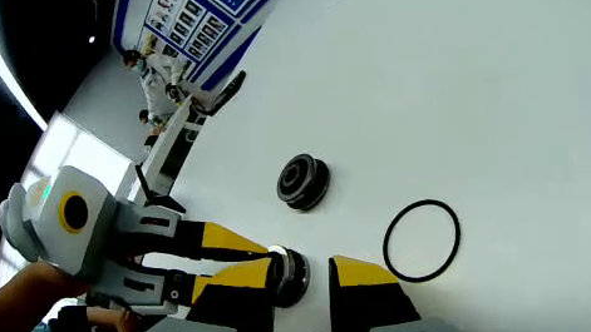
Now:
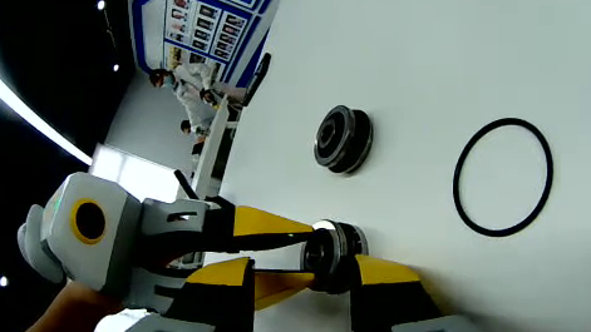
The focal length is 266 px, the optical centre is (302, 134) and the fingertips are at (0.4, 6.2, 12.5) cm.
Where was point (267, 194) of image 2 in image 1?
[224, 209]
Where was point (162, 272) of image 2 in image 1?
[130, 266]
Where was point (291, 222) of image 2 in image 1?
[251, 242]
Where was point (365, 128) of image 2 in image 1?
[324, 177]
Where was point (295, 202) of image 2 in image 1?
[251, 223]
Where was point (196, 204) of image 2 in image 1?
[168, 213]
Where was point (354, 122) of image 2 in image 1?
[315, 170]
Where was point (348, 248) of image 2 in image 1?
[294, 271]
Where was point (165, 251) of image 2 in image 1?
[133, 248]
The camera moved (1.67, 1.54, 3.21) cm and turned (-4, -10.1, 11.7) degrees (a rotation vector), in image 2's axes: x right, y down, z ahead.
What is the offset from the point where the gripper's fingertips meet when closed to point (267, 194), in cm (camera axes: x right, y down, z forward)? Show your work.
Match in image 1: (224, 209)
Lens distortion: too large to triangulate
Estimated depth ≈ 30.3 cm
Right of the camera ≈ -4.0 cm
Down from the camera ≈ 7.1 cm
Offset = (right, down, depth) - fingertips = (-4.0, 7.1, 30.3) - (0.4, 6.2, 12.5) = (-4.4, 0.9, 17.8) cm
Between the fingers? no
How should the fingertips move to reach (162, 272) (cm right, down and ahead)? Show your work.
Match in image 1: (130, 266)
Lens distortion: too large to triangulate
Estimated depth ≈ 13.1 cm
Right of the camera ≈ -8.6 cm
Down from the camera ≈ 8.5 cm
Offset = (right, down, depth) - fingertips = (-8.6, 8.5, 13.1) - (0.4, 6.2, 12.5) = (-9.0, 2.3, 0.6) cm
Between the fingers? no
